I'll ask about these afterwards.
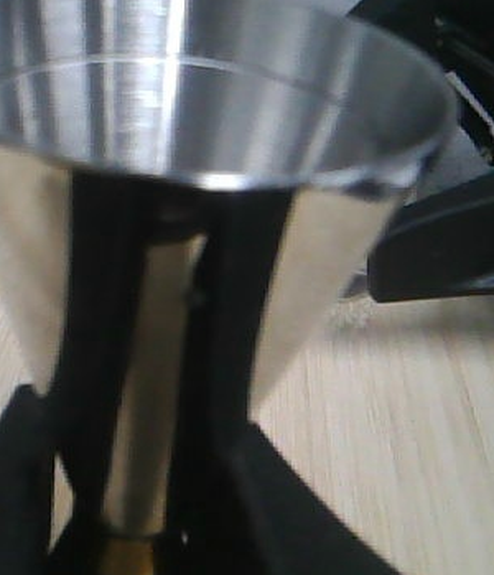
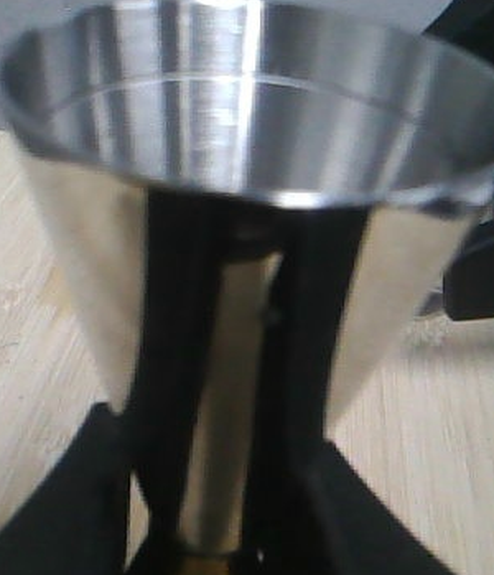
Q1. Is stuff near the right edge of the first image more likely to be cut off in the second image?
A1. Yes.

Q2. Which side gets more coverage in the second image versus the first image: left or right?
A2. Left.

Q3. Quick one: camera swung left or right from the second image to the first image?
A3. Right.

